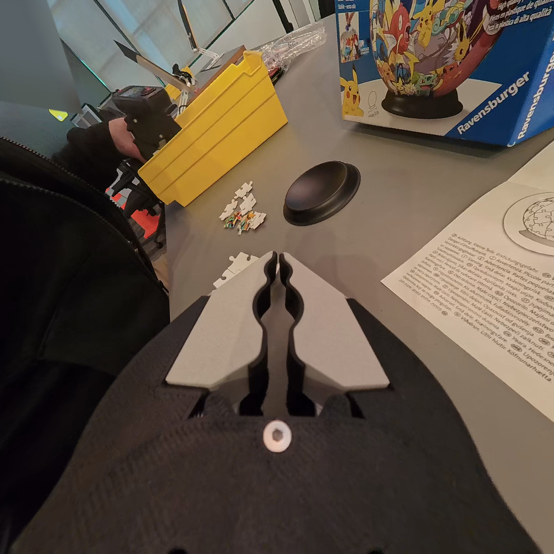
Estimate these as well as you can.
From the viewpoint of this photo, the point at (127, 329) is 25 cm away.
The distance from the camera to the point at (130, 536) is 4 cm.
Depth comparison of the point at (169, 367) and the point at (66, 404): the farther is the point at (66, 404).
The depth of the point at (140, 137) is 41 cm.
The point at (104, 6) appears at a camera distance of 318 cm.
